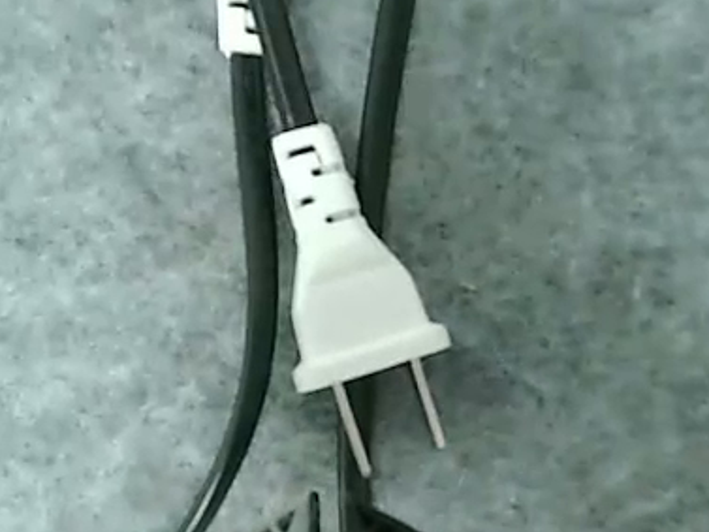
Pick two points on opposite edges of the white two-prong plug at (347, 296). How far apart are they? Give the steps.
Real size ≈ 1.6 cm
Edges: (293, 328), (402, 265)
Size in pixels = √((402 − 293)² + (328 − 265)²) = 126 px
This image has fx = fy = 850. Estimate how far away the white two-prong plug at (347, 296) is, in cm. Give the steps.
Distance from the camera = focal length × real size ÷ size in pixels = 850 × 1.6 ÷ 126 = 10.8 cm
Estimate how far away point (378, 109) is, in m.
0.11
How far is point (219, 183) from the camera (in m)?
0.12
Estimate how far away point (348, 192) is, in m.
0.11
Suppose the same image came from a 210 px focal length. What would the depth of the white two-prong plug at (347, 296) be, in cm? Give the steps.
Distance from the camera = focal length × real size ÷ size in pixels = 210 × 1.6 ÷ 126 = 2.7 cm
